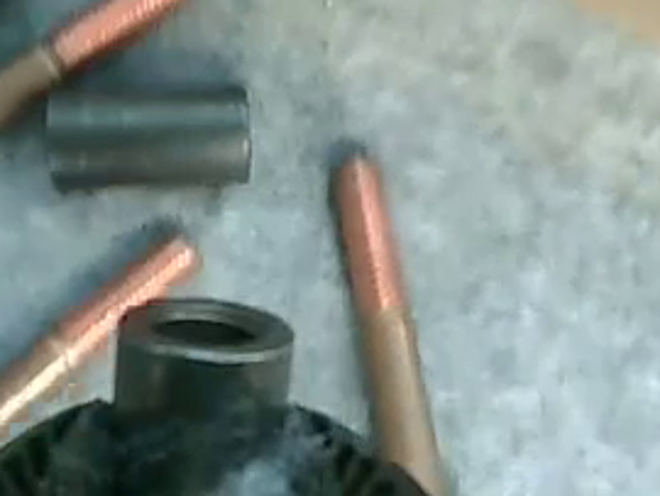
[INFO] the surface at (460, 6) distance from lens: 20.3 centimetres
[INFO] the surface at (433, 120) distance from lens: 20.2 centimetres
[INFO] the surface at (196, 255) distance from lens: 19.4 centimetres
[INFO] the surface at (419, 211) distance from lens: 20.1 centimetres
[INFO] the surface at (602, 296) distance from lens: 20.4 centimetres
